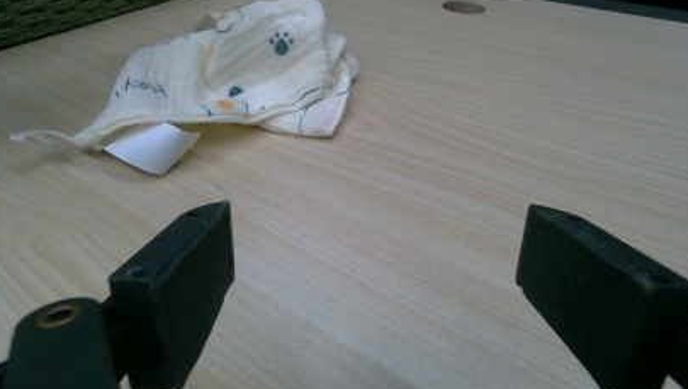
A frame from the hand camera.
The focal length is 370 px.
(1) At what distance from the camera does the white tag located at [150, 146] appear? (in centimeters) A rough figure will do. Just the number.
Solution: 21
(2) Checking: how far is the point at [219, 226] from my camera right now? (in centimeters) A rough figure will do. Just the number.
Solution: 9
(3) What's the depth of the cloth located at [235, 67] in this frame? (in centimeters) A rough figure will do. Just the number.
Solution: 25
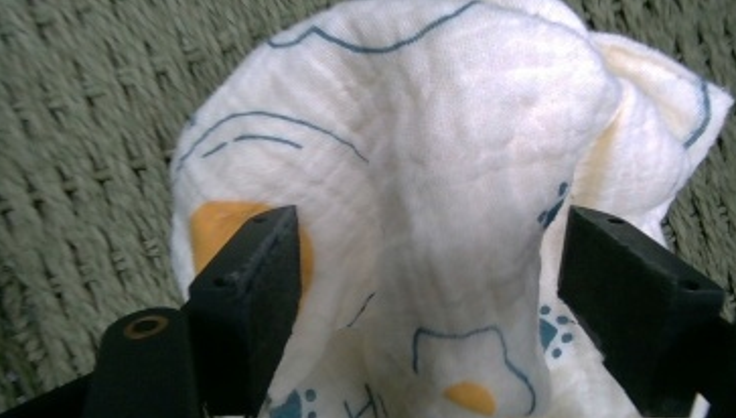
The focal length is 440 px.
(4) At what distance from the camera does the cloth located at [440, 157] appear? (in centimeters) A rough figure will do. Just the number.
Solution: 8
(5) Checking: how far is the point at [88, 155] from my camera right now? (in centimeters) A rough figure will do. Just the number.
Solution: 14
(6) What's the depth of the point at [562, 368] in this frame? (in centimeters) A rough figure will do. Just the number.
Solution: 11
